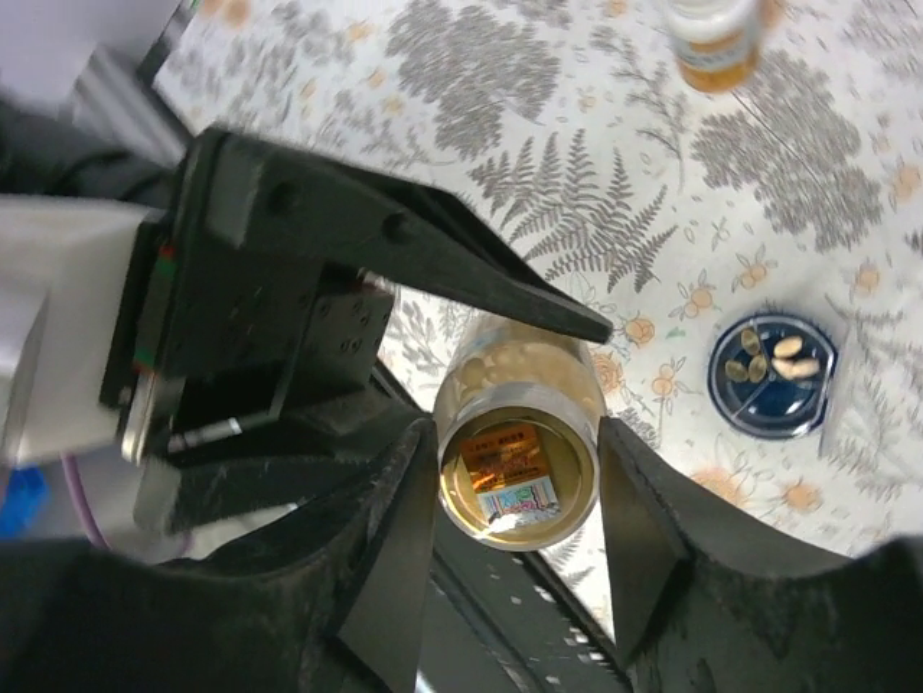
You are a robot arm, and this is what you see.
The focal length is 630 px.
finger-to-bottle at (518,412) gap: 0.2 inches
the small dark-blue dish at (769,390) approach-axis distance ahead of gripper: 5.5 inches
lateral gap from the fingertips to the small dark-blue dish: right: 5.8 inches
